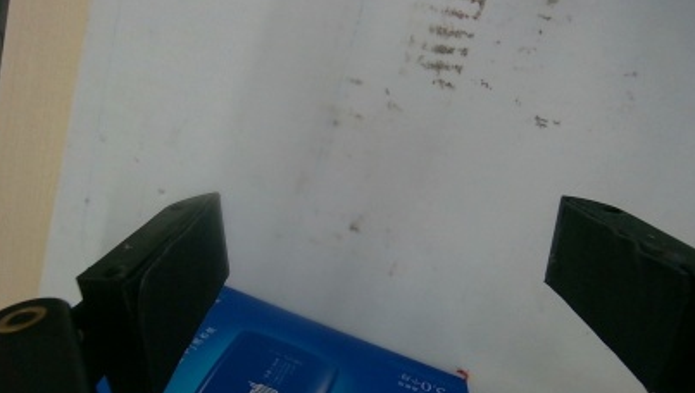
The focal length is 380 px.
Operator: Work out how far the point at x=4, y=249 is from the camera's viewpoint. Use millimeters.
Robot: 330 millimeters.
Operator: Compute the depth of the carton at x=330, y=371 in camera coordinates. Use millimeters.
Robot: 233 millimeters.
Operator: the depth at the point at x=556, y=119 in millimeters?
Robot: 241 millimeters.
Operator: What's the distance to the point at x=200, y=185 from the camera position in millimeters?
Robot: 289 millimeters.
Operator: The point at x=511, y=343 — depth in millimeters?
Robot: 264 millimeters.
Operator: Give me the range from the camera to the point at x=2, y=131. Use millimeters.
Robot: 316 millimeters.
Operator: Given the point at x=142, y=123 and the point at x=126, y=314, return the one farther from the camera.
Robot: The point at x=142, y=123.
